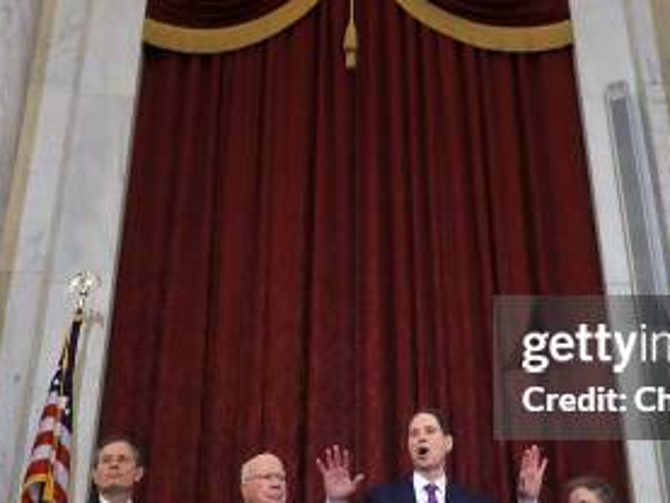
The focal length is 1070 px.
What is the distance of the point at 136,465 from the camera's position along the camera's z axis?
3.79 m

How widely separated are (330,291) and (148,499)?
1372 millimetres

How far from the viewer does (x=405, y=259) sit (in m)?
5.62

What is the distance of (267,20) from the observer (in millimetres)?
6125

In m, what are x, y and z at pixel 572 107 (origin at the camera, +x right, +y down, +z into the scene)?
(1.32, -0.80, 5.90)

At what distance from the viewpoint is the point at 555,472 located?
514 cm

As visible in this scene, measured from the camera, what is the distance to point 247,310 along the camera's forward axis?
5477 mm

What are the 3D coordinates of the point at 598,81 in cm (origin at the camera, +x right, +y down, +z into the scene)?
(142, -92, 568)

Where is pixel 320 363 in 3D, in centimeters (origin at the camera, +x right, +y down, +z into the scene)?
(-7, 56, 533)

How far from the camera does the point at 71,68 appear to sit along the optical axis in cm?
563

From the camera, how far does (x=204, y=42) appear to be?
6.05 m

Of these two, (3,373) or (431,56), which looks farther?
(431,56)

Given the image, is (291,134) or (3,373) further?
(291,134)

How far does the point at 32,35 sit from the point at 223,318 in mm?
1674

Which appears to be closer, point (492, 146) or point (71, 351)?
point (71, 351)

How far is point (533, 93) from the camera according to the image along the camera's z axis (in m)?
6.01

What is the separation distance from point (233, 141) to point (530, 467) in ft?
9.34

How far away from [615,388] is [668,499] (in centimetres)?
62

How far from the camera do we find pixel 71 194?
5.38 m

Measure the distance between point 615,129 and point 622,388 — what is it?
1.39 metres

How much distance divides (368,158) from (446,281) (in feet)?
2.73
